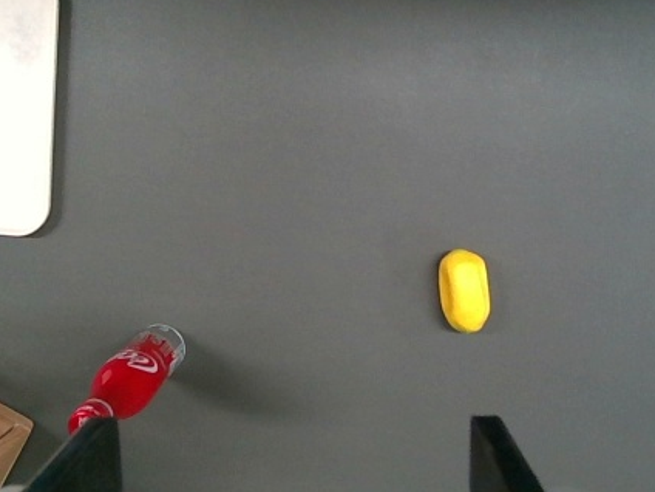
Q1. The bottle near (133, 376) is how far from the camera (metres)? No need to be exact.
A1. 0.51 m

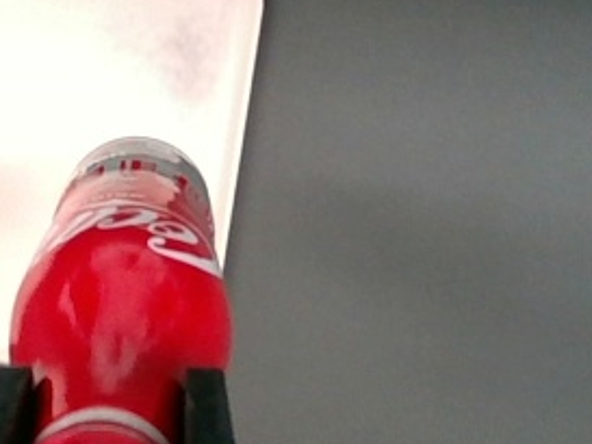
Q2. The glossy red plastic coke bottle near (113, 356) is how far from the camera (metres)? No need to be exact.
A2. 0.16 m

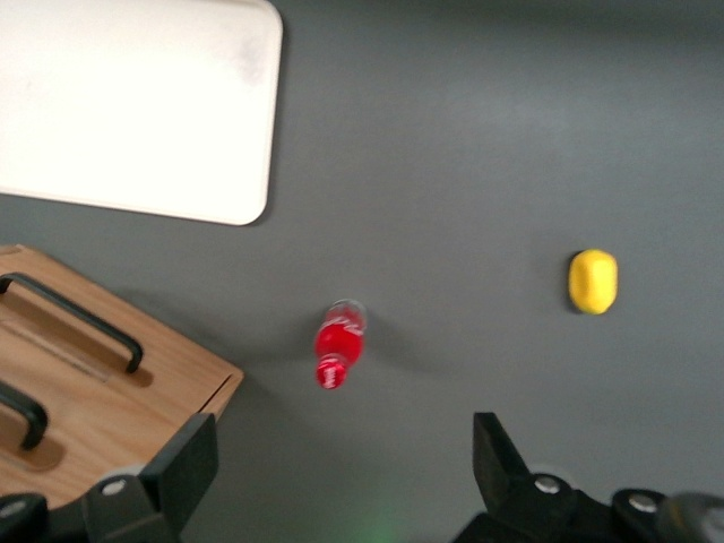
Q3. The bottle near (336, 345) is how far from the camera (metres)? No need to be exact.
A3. 0.45 m

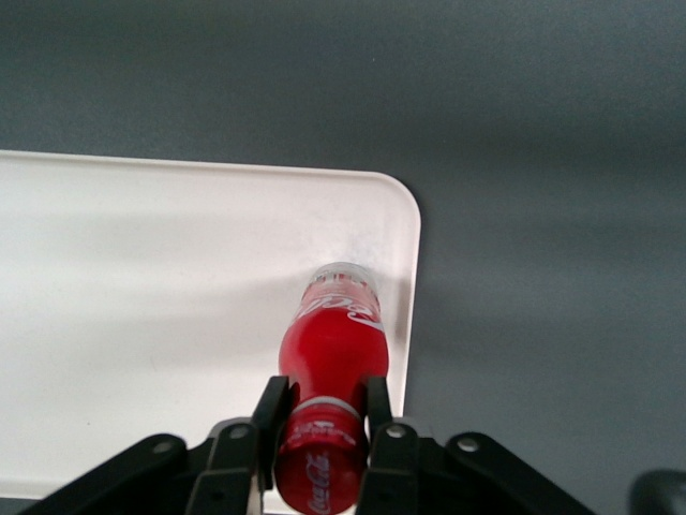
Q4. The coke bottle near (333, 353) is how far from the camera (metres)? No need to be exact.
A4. 0.16 m

